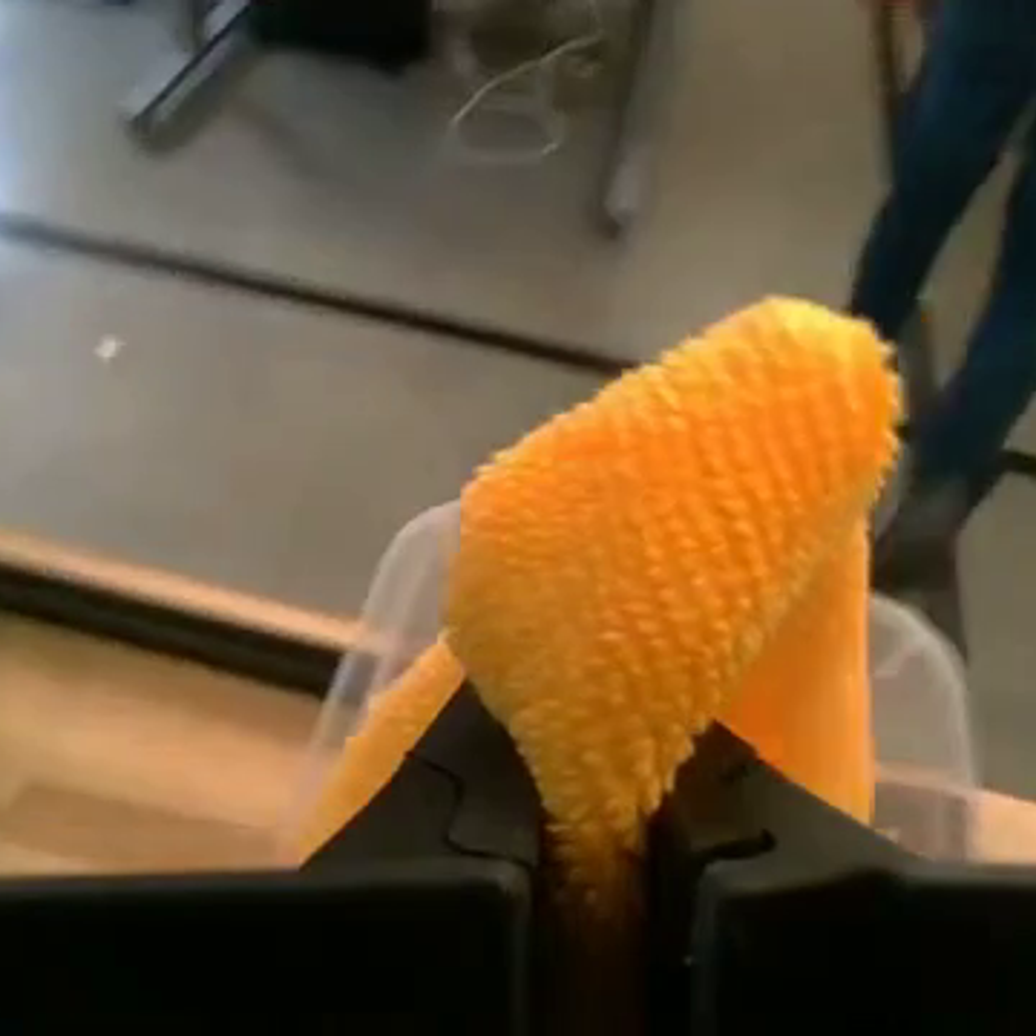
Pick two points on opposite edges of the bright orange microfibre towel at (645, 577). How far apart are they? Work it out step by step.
True size ≈ 5.0 cm
Edges: (567, 905), (703, 334)
Apparent size = √((703 - 567)² + (905 - 334)²) = 587 px
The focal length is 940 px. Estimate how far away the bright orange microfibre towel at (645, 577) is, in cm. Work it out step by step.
Distance = focal length × true size / apparent size = 940 × 5.0 / 587 = 8.0 cm
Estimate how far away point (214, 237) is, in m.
2.158
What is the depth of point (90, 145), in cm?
235.7
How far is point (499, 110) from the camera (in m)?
2.664
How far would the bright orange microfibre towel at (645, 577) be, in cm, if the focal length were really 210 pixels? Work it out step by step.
Distance = focal length × true size / apparent size = 210 × 5.0 / 587 = 1.8 cm
